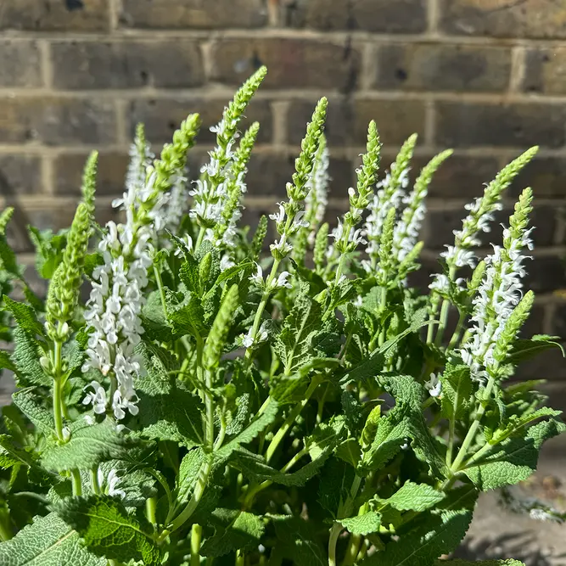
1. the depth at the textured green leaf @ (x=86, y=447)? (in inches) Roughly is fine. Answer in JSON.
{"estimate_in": 20}
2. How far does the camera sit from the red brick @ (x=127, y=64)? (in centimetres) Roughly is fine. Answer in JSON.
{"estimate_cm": 109}
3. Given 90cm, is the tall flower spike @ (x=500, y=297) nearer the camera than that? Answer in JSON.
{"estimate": true}
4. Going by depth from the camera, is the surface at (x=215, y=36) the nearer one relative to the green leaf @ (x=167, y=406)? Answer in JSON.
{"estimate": false}
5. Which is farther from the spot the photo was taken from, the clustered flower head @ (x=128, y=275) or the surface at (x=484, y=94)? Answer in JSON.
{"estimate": "surface at (x=484, y=94)"}
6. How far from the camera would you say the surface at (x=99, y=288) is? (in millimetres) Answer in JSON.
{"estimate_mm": 504}
